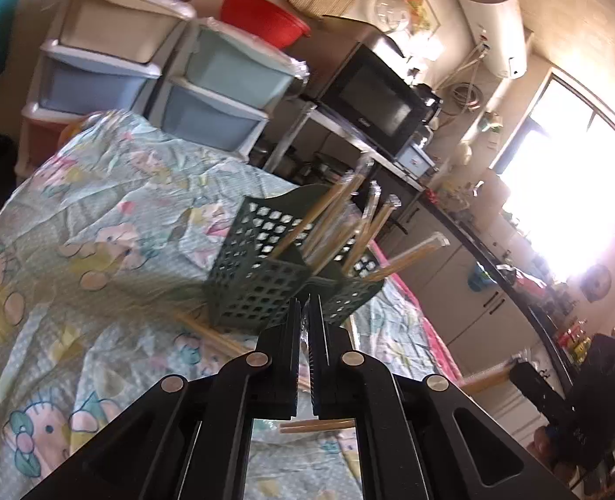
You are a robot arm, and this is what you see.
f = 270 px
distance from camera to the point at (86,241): 21.4cm
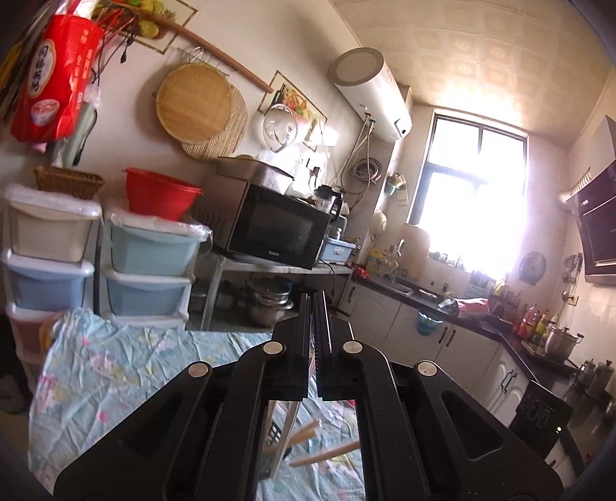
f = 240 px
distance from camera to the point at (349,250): 167.7cm
